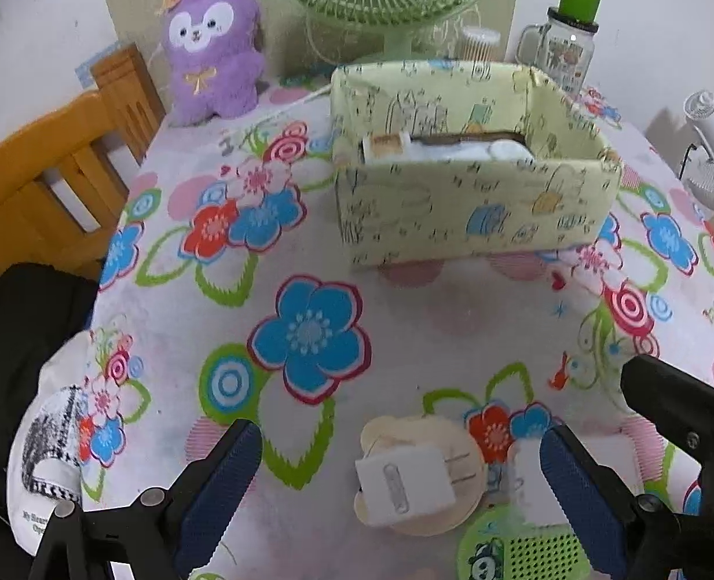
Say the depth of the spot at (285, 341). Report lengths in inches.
9.6 in
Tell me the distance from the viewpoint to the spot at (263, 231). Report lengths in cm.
29.9 cm
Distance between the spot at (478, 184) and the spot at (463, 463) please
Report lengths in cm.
16.5 cm
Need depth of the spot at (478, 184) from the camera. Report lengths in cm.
19.5 cm
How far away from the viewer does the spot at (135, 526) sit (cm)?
5.7 cm
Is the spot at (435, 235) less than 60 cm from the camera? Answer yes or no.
yes
